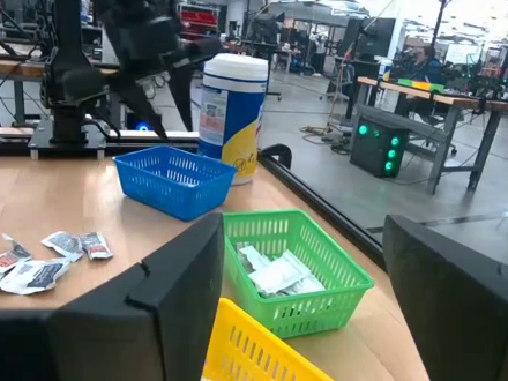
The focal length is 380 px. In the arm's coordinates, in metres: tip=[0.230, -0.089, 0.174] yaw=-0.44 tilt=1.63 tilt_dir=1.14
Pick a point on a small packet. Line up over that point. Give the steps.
Small packet: at (0, 264)
Spot straight below the gripper: below the image
Gap right in the image ≈ -0.256 m
Gap up in the image ≈ 0.240 m
Image right, in the arm's axes = (cos(yaw), sin(yaw)) = (cos(-0.44), sin(-0.44)) = (0.905, -0.426)
Image up, in the arm's axes = (-sin(yaw), cos(yaw)) = (0.426, 0.905)
Move = gap right · image right + gap up · image up = -0.256 · (0.905, -0.426) + 0.240 · (0.426, 0.905) = (-0.129, 0.326) m
Target = tip + move = (0.230, -0.089) + (-0.129, 0.326) = (0.101, 0.237) m
Distance to move = √((-0.129)² + 0.326²) = 0.351 m
Already lined up (within 0.02 m)? 0.351 ≥ 0.02, so no
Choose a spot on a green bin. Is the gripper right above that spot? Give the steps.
Green bin: at (305, 313)
Spot straight below the gripper: below the image
Gap right in the image ≈ 0.051 m
Gap up in the image ≈ 0.189 m
Image right, in the arm's axes = (cos(yaw), sin(yaw)) = (cos(-0.44), sin(-0.44)) = (0.905, -0.426)
Image up, in the arm's axes = (-sin(yaw), cos(yaw)) = (0.426, 0.905)
Move = gap right · image right + gap up · image up = 0.051 · (0.905, -0.426) + 0.189 · (0.426, 0.905) = (0.127, 0.149) m
Target = tip + move = (0.230, -0.089) + (0.127, 0.149) = (0.357, 0.060) m
Distance to move = √(0.127² + 0.149²) = 0.196 m
Lined up (within 0.02 m)? 0.196 ≥ 0.02, so no
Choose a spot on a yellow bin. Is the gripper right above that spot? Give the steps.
Yellow bin: at (248, 356)
Spot straight below the gripper: below the image
Gap right in the image ≈ 0.001 m
Gap up in the image ≈ 0.118 m
Image right, in the arm's axes = (cos(yaw), sin(yaw)) = (cos(-0.44), sin(-0.44)) = (0.905, -0.426)
Image up, in the arm's axes = (-sin(yaw), cos(yaw)) = (0.426, 0.905)
Move = gap right · image right + gap up · image up = 0.001 · (0.905, -0.426) + 0.118 · (0.426, 0.905) = (0.051, 0.106) m
Target = tip + move = (0.230, -0.089) + (0.051, 0.106) = (0.281, 0.017) m
Distance to move = √(0.051² + 0.106²) = 0.118 m
Lined up (within 0.02 m)? 0.118 ≥ 0.02, so no
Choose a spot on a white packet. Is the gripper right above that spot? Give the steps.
White packet: at (34, 276)
Spot straight below the gripper: below the image
Gap right in the image ≈ -0.213 m
Gap up in the image ≈ 0.224 m
Image right, in the arm's axes = (cos(yaw), sin(yaw)) = (cos(-0.44), sin(-0.44)) = (0.905, -0.426)
Image up, in the arm's axes = (-sin(yaw), cos(yaw)) = (0.426, 0.905)
Move = gap right · image right + gap up · image up = -0.213 · (0.905, -0.426) + 0.224 · (0.426, 0.905) = (-0.097, 0.293) m
Target = tip + move = (0.230, -0.089) + (-0.097, 0.293) = (0.133, 0.204) m
Distance to move = √((-0.097)² + 0.293²) = 0.309 m
Lined up (within 0.02 m)? 0.309 ≥ 0.02, so no
